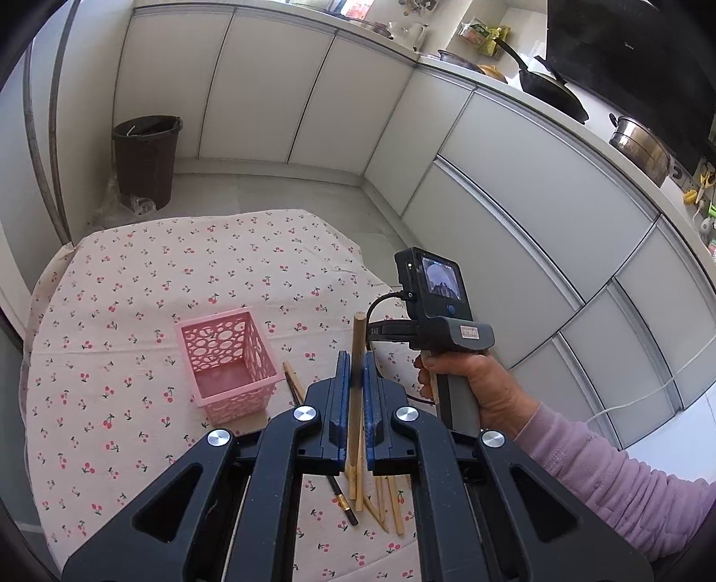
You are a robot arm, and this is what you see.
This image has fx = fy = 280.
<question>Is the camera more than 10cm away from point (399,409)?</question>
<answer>No.</answer>
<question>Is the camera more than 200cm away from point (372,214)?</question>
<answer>No.</answer>
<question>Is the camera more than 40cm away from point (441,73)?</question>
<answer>Yes.</answer>
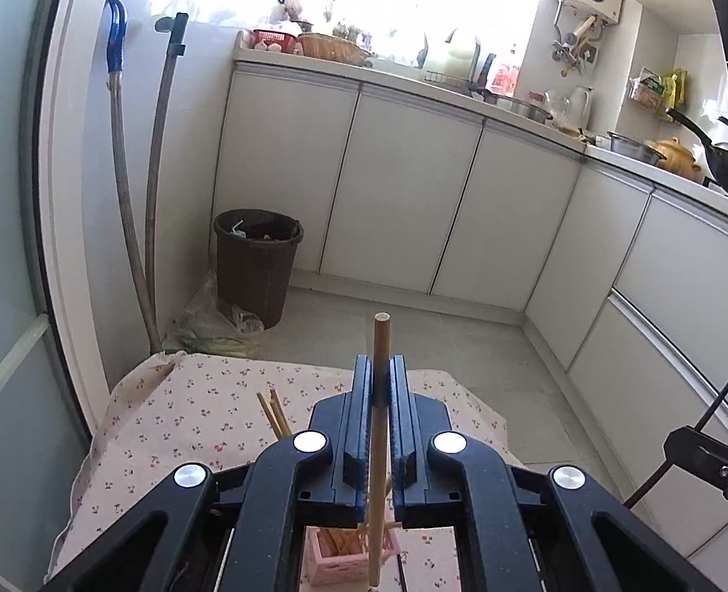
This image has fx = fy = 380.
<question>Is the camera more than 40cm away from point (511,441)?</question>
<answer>Yes.</answer>
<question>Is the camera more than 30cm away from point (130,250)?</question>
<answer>Yes.</answer>
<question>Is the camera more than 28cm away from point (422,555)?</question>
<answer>Yes.</answer>
